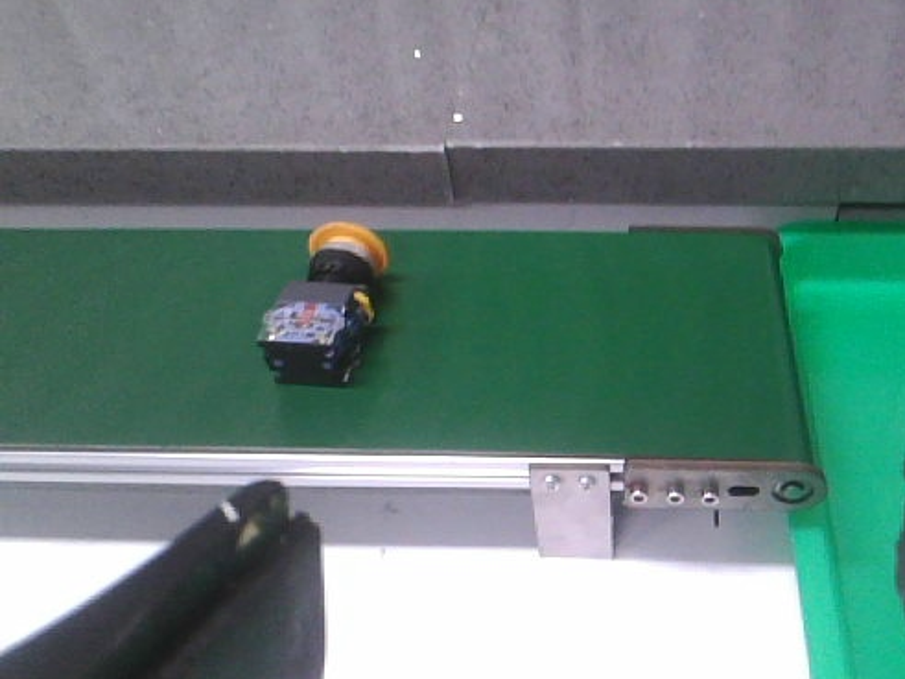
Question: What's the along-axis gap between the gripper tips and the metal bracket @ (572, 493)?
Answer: approx. 228 millimetres

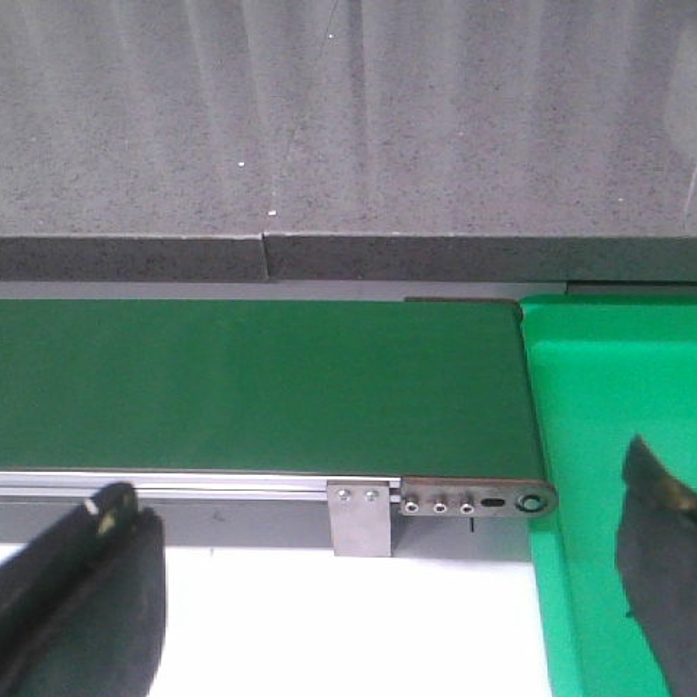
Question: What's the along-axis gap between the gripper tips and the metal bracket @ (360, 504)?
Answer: approx. 230 millimetres

